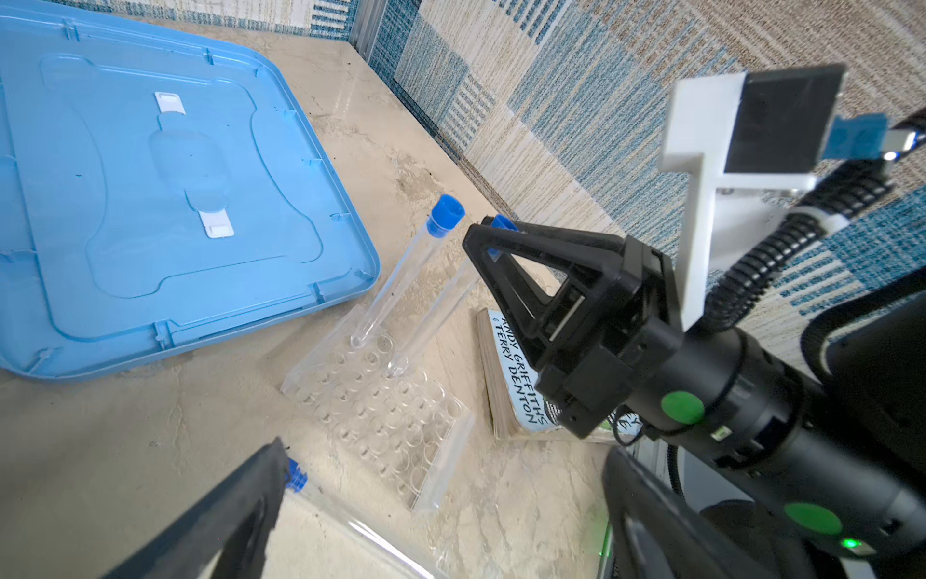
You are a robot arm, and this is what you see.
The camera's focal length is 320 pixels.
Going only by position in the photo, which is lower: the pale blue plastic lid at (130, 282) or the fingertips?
the fingertips
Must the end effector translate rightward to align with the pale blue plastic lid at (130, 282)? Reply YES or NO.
NO
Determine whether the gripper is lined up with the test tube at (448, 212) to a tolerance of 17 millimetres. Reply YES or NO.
NO
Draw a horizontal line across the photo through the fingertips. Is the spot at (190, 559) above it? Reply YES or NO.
NO
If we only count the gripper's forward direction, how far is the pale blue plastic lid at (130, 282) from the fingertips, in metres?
approx. 0.139 metres
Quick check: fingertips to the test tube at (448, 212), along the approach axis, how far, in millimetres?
approx. 112 millimetres
